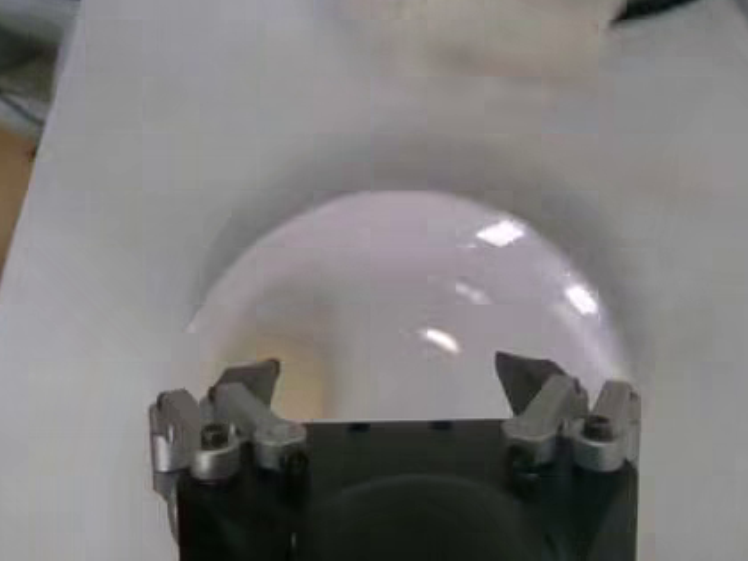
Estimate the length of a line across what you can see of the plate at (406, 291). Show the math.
True size ~ 27.0 cm
Opposite edges: (199, 309), (598, 302)
Size in the image = sqrt((598 - 199)**2 + (309 - 302)**2) = 399 px
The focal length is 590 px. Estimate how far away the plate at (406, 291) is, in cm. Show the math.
Depth = focal length * true size / size in the image = 590 * 27.0 / 399 = 39.9 cm
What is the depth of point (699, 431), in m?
0.427
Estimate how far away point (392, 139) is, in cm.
42.0
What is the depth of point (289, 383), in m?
0.412
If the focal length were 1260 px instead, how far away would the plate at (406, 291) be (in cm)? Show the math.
Depth = focal length * true size / size in the image = 1260 * 27.0 / 399 = 85.3 cm
